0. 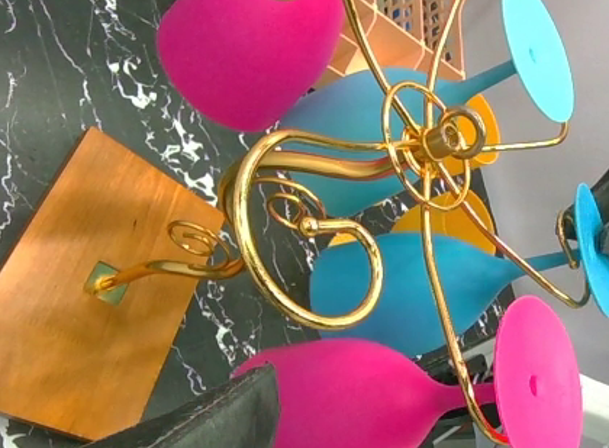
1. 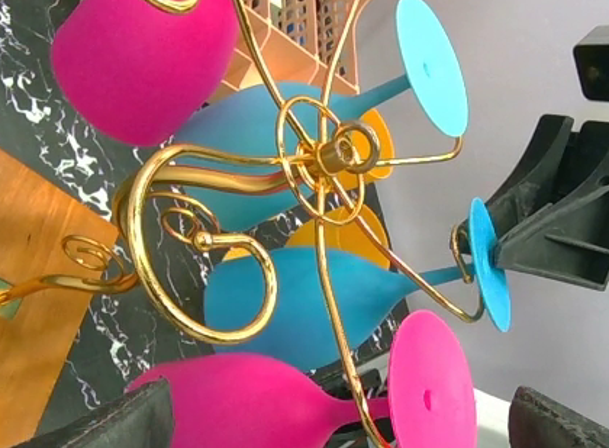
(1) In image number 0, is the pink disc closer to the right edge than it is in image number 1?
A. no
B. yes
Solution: B
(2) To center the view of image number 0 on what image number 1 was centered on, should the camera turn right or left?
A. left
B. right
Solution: B
